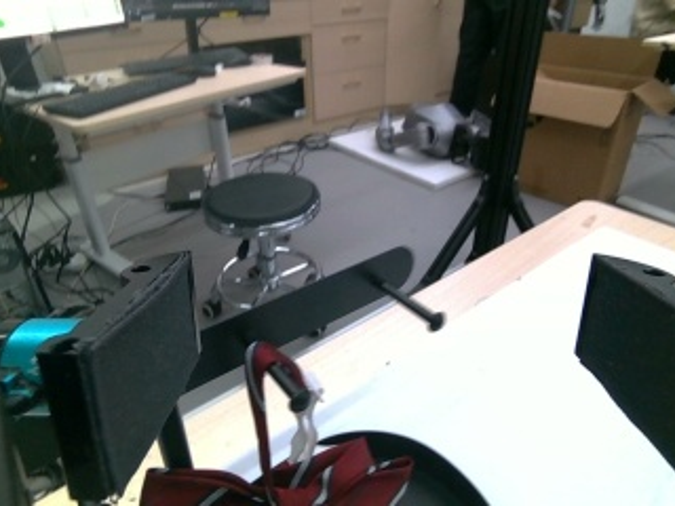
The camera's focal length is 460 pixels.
Is the spot at (319, 173) at less than 130 cm from the camera? True or false?
false
How far would I have to move to get from the spot at (562, 270) to the spot at (600, 45) in a straight line? Use a full sentence.
The distance from the spot at (562, 270) to the spot at (600, 45) is 201 cm.
Which is nearer in depth, the spot at (562, 270) or the spot at (214, 41)? Use a full sentence.
Comparing the spot at (562, 270) with the spot at (214, 41), the nearer to the camera is the spot at (562, 270).
The spot at (380, 456) is less than 80 cm from camera, true? True or false?
true
Straight-line distance, the spot at (214, 41) to the spot at (319, 173)? Use a full sentence.
distance from the spot at (214, 41) to the spot at (319, 173) is roughly 89 cm
